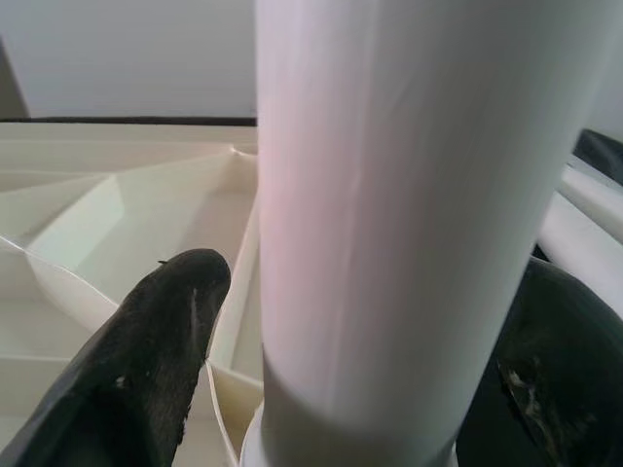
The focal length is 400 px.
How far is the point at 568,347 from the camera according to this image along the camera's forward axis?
2.63 inches

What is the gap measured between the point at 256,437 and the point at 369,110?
2.78 inches

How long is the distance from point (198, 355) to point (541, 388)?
6.0 cm

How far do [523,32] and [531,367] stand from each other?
0.187 feet

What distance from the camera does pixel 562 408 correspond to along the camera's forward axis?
64 mm

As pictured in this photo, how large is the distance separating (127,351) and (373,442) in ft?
0.135

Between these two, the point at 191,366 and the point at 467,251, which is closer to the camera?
the point at 467,251

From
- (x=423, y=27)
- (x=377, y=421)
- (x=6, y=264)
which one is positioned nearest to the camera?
(x=423, y=27)

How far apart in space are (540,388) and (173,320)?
6.4 cm

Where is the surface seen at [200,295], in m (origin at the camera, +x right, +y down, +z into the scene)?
(-0.022, 0.013, 0.078)

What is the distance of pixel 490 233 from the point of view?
48mm

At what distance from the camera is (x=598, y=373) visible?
2.45 inches

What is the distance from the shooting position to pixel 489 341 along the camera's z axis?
0.210ft

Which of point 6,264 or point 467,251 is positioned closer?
point 467,251

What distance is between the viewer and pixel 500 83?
0.040 m

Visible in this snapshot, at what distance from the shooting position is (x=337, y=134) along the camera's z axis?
0.145 feet

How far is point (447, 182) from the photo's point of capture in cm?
4.4

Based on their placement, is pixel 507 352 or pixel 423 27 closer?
pixel 423 27

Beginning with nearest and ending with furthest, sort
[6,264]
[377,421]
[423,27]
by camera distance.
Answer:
[423,27]
[377,421]
[6,264]

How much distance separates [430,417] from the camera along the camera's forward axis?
6.2 cm

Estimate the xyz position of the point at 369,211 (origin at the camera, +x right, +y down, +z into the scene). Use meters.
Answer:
(0.007, -0.002, 0.047)

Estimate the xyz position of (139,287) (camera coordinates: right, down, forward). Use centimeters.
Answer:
(-3.2, 1.1, 7.4)
